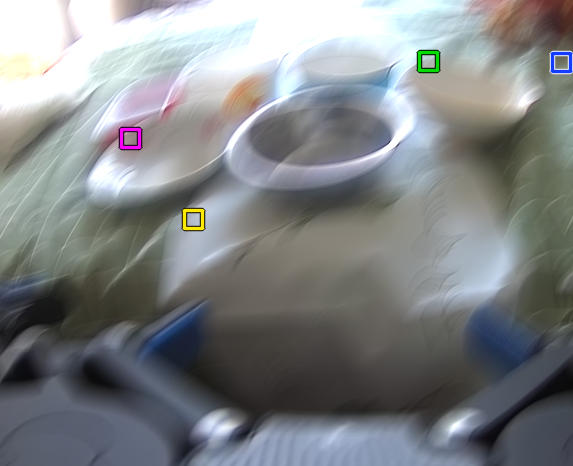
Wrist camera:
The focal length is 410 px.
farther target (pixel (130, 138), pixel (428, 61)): Pixel (428, 61)
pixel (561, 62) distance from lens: 0.544 m
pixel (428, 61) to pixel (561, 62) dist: 0.249 m
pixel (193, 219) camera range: 0.372 m
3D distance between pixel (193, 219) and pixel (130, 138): 0.220 m
